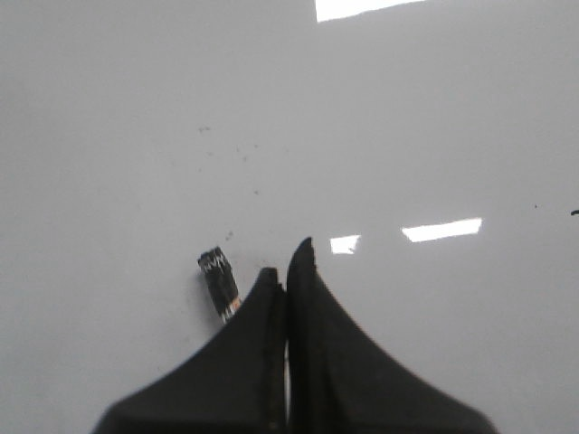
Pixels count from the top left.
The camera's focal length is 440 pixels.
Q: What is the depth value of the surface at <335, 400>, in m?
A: 0.063
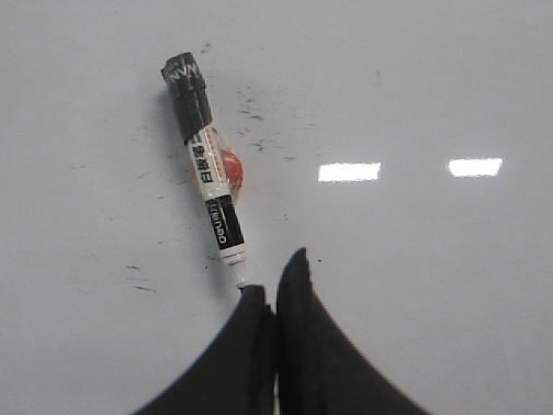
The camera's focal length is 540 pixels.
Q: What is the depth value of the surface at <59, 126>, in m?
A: 0.320
